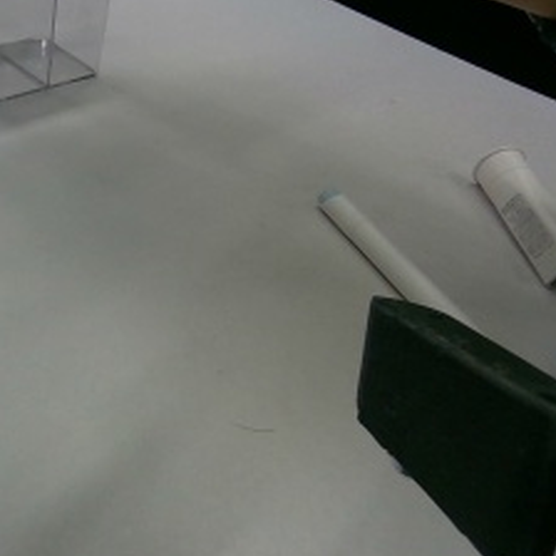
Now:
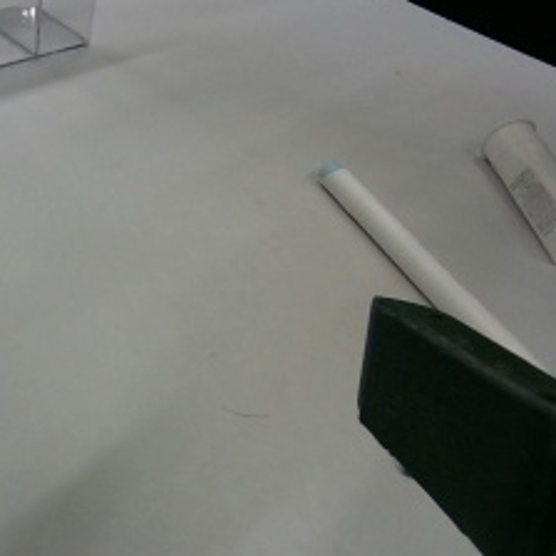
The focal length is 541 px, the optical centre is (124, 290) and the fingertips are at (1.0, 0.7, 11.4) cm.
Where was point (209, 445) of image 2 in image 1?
[216, 456]
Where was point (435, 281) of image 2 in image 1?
[430, 300]
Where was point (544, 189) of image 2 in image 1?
[534, 214]
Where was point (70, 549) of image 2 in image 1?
[81, 554]
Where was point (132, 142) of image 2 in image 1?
[140, 168]
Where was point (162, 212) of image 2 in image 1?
[167, 234]
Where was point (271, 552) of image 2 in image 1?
out of view
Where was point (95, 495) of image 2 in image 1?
[102, 500]
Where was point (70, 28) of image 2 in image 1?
[80, 60]
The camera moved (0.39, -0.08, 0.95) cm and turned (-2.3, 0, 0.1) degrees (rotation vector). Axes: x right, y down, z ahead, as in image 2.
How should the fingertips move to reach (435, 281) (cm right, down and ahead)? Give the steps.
Same point in image 1: (430, 300)
Lens distortion: small
Corrected for the turn = (430, 300) rotated by (2.3, 0, -0.1) degrees = (430, 278)
Parallax in x = 430 - 435 = -5 px, too small to triangulate
Estimated depth ≈ 21.3 cm
Right of the camera ≈ 12.4 cm
Down from the camera ≈ -0.4 cm
Offset = (right, down, depth) - fingertips = (12.4, -0.4, 21.3) - (1.0, 0.7, 11.4) = (11.4, -1.1, 9.9) cm
Would closing now pinch that exact spot? no
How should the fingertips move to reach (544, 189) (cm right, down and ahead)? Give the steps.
Same point in image 1: (534, 214)
Lens distortion: small
Corrected for the turn = (534, 214) rotated by (2.3, 0, -0.1) degrees = (537, 191)
Parallax in x = 537 - 544 = -7 px, too small to triangulate
Estimated depth ≈ 26.0 cm
Right of the camera ≈ 20.5 cm
Down from the camera ≈ -4.9 cm
Offset = (right, down, depth) - fingertips = (20.5, -4.9, 26.0) - (1.0, 0.7, 11.4) = (19.5, -5.6, 14.6) cm
Would closing now pinch that exact spot? no
